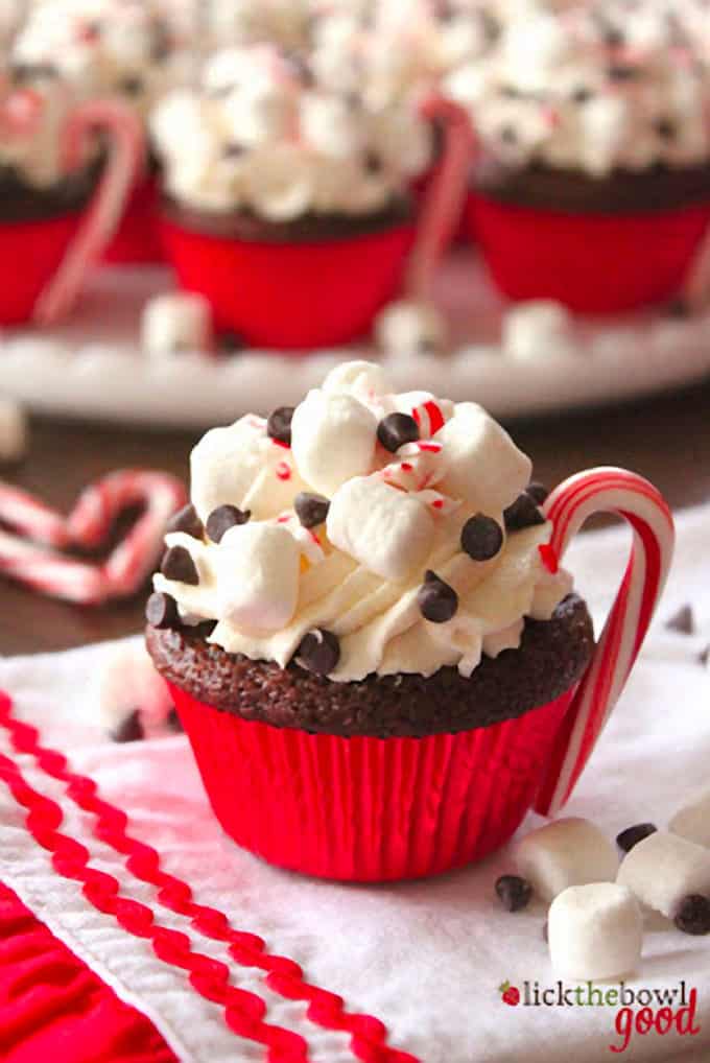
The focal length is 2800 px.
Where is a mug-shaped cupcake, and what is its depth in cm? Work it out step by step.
Location: (389, 631)
Endpoints: (351, 877), (423, 393)
Span in pixels = sqrt((423 - 351)^2 + (877 - 393)^2) = 489 px
True span ≈ 7.4 cm
Depth = focal length * true span / span in pixels = 2800 * 7.4 / 489 = 42.4 cm
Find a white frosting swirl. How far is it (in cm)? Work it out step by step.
Location: (364, 535)
Endpoints: (170, 535), (546, 541)
Span in pixels = sqrt((546 - 170)^2 + (541 - 535)^2) = 376 px
True span ≈ 5.6 cm
Depth = focal length * true span / span in pixels = 2800 * 5.6 / 376 = 41.7 cm
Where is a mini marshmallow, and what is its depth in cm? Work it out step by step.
Location: (242, 471)
Endpoints: (190, 459), (305, 485)
Span in pixels = sqrt((305 - 190)^2 + (485 - 459)^2) = 118 px
True span ≈ 1.8 cm
Depth = focal length * true span / span in pixels = 2800 * 1.8 / 118 = 42.7 cm
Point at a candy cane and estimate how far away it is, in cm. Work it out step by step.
Location: (622, 612)
Endpoints: (554, 813), (629, 472)
Span in pixels = sqrt((629 - 554)^2 + (813 - 472)^2) = 349 px
True span ≈ 5.5 cm
Depth = focal length * true span / span in pixels = 2800 * 5.5 / 349 = 44.1 cm
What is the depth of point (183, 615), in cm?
43.1
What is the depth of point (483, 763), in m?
0.429
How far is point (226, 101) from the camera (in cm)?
65.5
